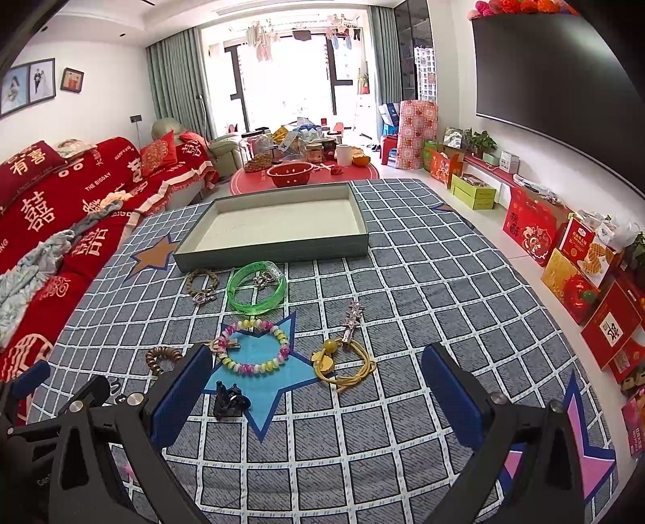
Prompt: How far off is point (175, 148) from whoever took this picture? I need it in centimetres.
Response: Roughly 181.2 centimetres.

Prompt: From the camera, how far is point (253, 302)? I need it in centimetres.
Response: That's 28.9 centimetres.

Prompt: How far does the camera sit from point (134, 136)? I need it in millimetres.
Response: Maybe 1972 millimetres.

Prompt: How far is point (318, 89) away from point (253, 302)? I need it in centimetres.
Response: Around 492.7 centimetres, point to point.

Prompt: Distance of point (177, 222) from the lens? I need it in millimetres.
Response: Approximately 522 millimetres.

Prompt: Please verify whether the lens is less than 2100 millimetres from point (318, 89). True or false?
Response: False.

